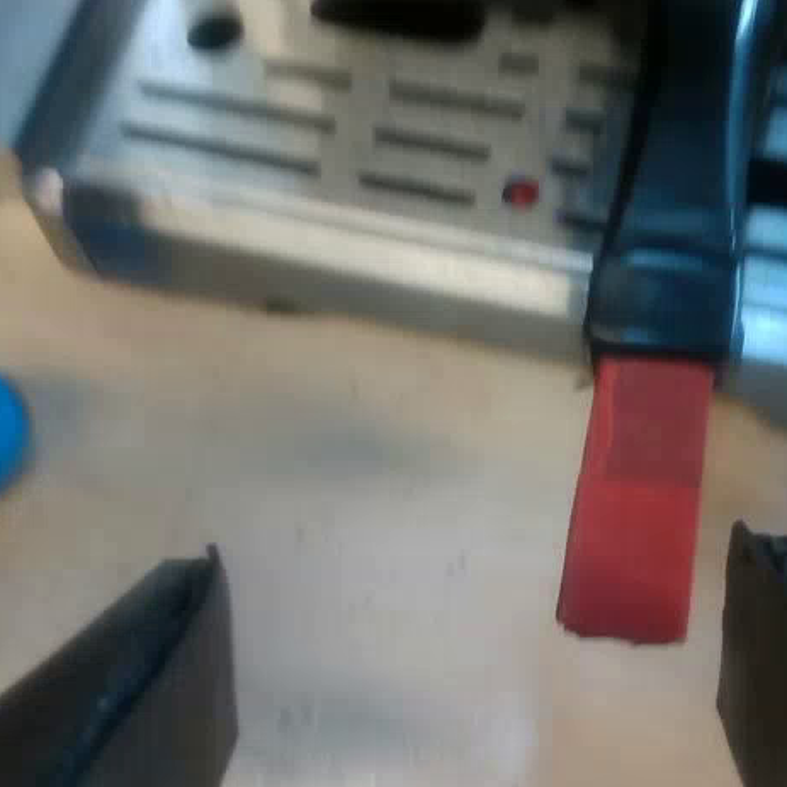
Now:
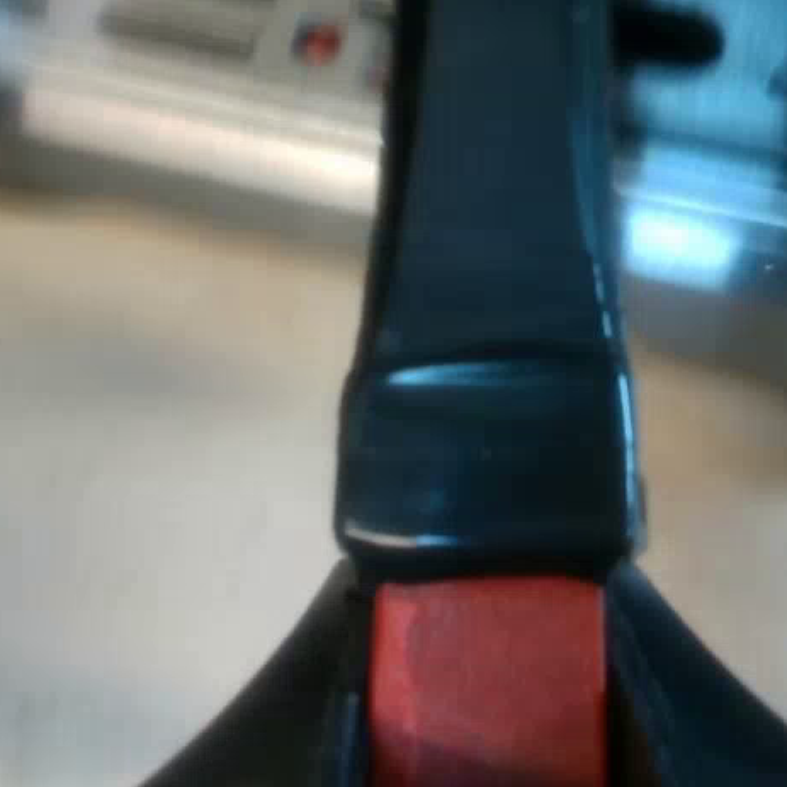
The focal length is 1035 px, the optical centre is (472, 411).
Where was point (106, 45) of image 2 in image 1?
[366, 195]
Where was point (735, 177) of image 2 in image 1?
out of view
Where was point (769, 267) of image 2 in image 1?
out of view
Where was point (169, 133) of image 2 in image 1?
[412, 259]
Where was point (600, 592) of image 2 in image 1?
on the gripper
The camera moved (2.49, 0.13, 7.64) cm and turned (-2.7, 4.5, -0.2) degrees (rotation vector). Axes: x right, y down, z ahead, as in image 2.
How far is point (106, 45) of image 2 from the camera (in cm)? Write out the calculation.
Match in image 1: (366, 195)
Lens distortion: small
Without the rotation = (366, 195) rotated by (2.7, -4.5, 0.2) degrees = (282, 140)
Disparity in x = 282 - 106 = 176 px
Pixels from centre = 282 - 472 = -190 px
Depth = (focal length × move right - pixels from centre × move ahead) / disparity = (1035 × 2.49 - (-190) × 7.64) / 176 = (2577.15 - (-1451.6)) / 176 = 4028.75 / 176 = 22.9 cm
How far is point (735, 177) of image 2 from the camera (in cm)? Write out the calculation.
Match in image 1: out of view, so can't triangulate
Depth ≈ 21.4 cm
